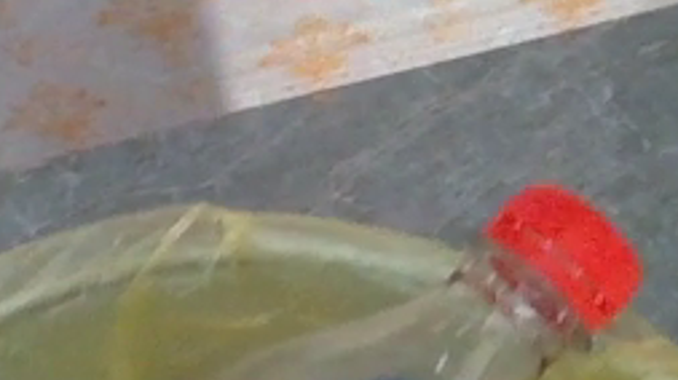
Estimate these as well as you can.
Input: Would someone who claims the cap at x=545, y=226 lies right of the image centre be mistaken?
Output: no
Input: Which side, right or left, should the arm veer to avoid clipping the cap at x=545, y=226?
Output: left
